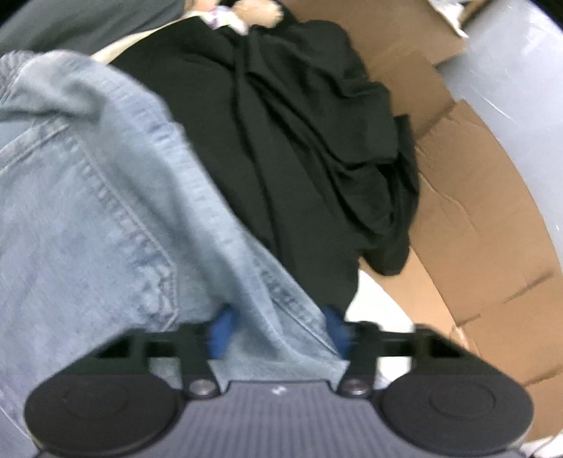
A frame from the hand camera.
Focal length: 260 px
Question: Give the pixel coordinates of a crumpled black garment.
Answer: x=299, y=140

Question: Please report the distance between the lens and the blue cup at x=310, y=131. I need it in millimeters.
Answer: not in view

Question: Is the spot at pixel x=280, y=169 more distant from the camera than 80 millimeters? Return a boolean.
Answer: true

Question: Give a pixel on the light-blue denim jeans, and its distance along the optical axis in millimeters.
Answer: x=92, y=197, 125 millimeters

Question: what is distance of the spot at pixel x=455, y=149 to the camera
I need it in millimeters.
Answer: 297 millimeters

